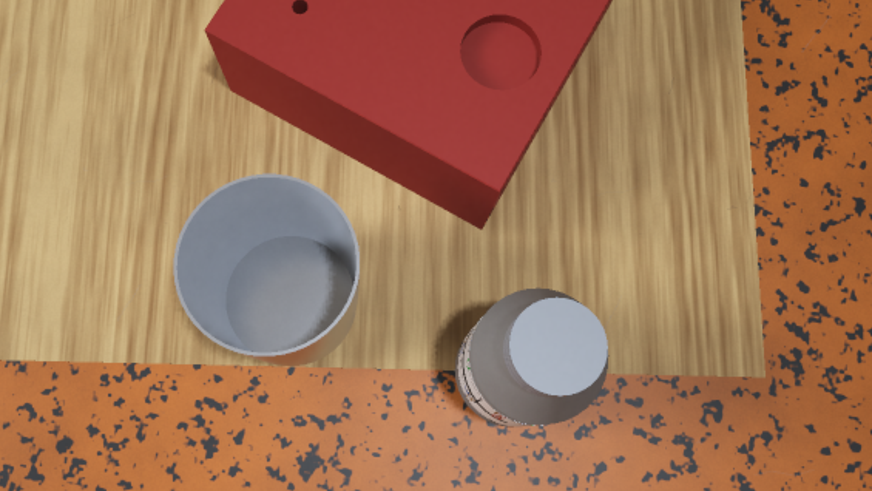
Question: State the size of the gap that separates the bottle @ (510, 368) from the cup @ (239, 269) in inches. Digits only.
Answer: 1.7

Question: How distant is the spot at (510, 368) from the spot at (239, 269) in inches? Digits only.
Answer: 5.4

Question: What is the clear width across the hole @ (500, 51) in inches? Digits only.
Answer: 1.2

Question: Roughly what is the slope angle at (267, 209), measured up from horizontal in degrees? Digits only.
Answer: 88

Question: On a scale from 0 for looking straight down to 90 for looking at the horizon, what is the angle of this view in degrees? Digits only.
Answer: 14

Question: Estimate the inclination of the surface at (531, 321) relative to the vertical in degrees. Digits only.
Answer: 90

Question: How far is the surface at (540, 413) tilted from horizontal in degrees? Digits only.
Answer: 62

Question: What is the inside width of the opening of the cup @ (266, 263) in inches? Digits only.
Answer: 2.3

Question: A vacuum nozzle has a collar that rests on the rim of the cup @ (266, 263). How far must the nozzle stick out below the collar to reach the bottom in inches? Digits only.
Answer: 2.8

